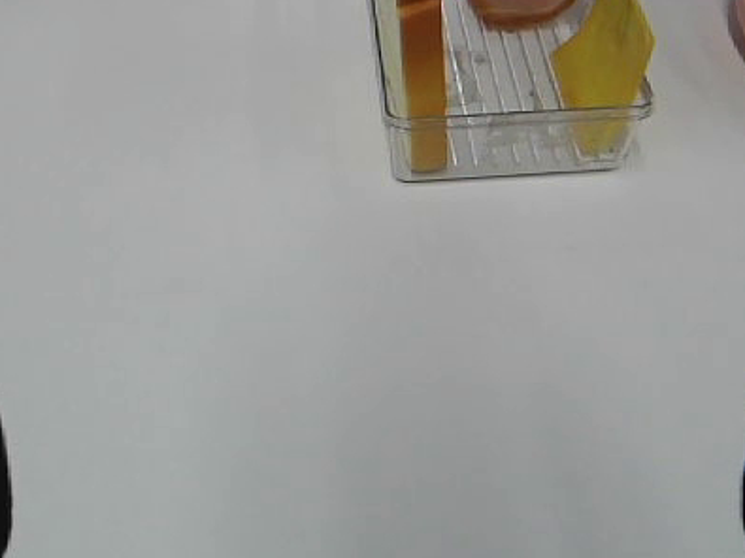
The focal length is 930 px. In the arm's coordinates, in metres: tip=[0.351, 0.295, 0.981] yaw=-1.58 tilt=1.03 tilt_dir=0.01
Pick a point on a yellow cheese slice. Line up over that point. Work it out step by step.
Yellow cheese slice: at (600, 63)
Where the gripper would land: below the picture
Offset right in the picture ~ 0.120 m
Offset up in the picture ~ 0.320 m
Picture right, in the arm's axes = (cos(yaw), sin(yaw)) = (cos(-1.58), sin(-1.58)) = (-0.009, -1.000)
Picture up, in the arm's axes = (-sin(yaw), cos(yaw)) = (1.000, -0.009)
Move = offset right * picture right + offset up * picture up = 0.120 * (-0.009, -1.000) + 0.320 * (1.000, -0.009) = (0.319, -0.123) m
New position = tip + move = (0.351, 0.295) + (0.319, -0.123) = (0.670, 0.172) m
Length of the move = sqrt(0.319**2 + (-0.123)**2) = 0.342 m
Already lined up (within 0.02 m)? 0.342 >= 0.02, so no
